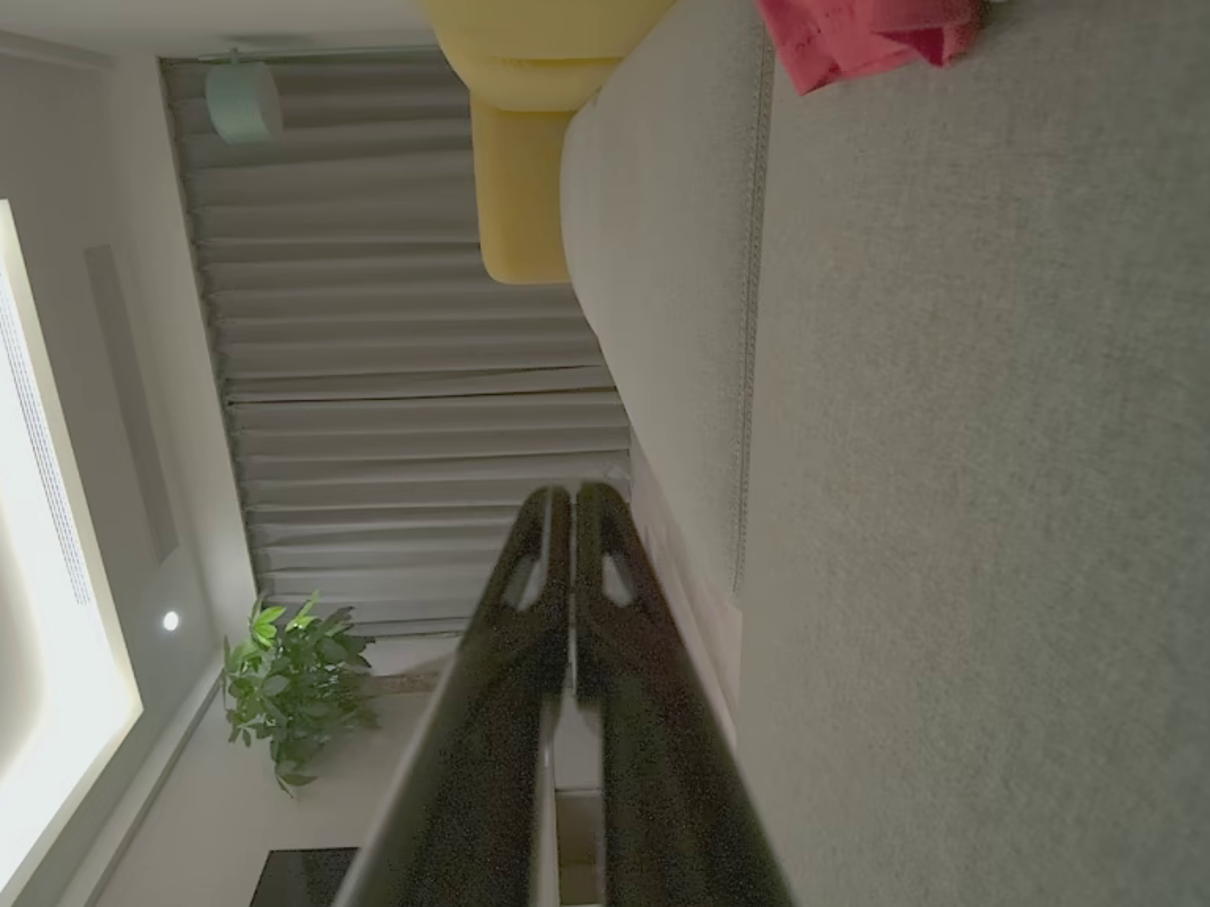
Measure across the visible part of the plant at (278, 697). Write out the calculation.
Physical size ≈ 70.9 cm
Edge pixels: (232, 737), (354, 633)
Apparent size = sqrt((354 - 232)^2 + (737 - 633)^2) = 160 px
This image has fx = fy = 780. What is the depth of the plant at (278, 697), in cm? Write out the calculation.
Distance from the camera = focal length * physical size / apparent size = 780 * 70.9 / 160 = 345.6 cm
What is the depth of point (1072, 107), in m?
0.155
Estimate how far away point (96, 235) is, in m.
3.335
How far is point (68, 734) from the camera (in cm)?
321.4
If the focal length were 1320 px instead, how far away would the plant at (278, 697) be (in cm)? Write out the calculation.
Distance from the camera = focal length * physical size / apparent size = 1320 * 70.9 / 160 = 584.9 cm
